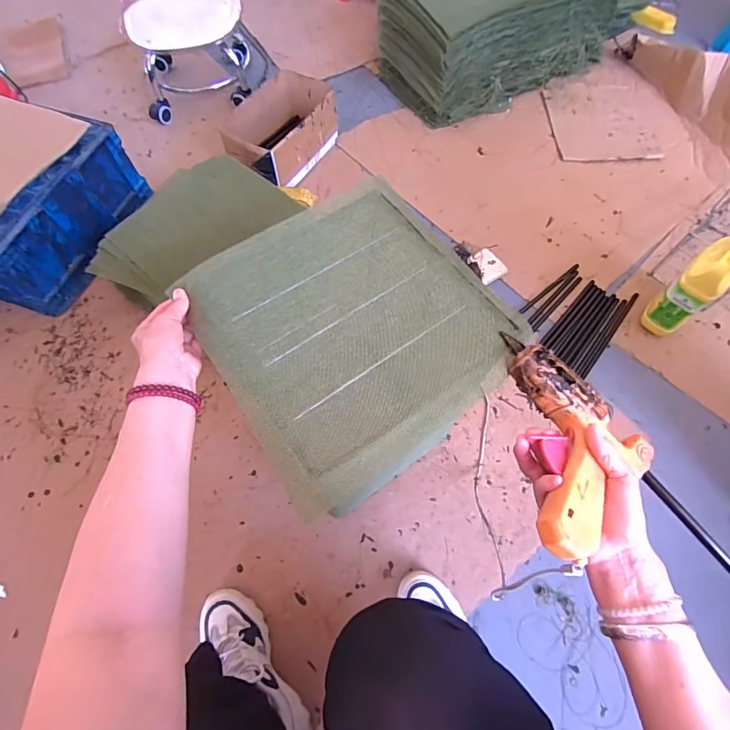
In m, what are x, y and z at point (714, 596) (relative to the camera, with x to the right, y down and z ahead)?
(0.563, 0.373, 0.682)

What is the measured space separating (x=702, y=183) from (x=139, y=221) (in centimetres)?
134.8

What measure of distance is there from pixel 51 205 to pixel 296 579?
2.950 ft

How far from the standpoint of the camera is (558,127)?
118.5cm

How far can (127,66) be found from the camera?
1.371 metres

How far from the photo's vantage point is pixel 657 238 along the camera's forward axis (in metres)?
1.019

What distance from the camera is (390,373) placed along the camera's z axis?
443 mm

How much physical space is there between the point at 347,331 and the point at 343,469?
0.152 meters

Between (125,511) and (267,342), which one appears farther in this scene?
(267,342)

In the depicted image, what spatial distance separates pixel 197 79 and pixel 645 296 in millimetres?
1492

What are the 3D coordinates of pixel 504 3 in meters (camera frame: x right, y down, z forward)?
(0.340, -0.878, 1.029)

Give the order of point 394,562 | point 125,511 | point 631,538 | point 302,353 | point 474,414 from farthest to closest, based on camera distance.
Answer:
1. point 474,414
2. point 394,562
3. point 302,353
4. point 631,538
5. point 125,511

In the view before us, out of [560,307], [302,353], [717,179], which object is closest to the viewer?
[302,353]

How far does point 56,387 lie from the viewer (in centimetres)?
89.3

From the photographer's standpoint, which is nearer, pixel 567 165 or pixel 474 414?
pixel 474 414

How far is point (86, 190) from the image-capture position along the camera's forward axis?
3.120 ft

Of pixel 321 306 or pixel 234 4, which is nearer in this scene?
pixel 321 306

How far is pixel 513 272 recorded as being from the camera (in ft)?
3.239

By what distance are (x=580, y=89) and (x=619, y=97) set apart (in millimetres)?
111

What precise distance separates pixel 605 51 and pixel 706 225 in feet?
2.252

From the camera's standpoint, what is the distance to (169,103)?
1.234m

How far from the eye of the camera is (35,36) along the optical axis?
1474 mm

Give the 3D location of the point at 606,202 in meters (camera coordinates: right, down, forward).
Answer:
(0.617, -0.414, 1.080)
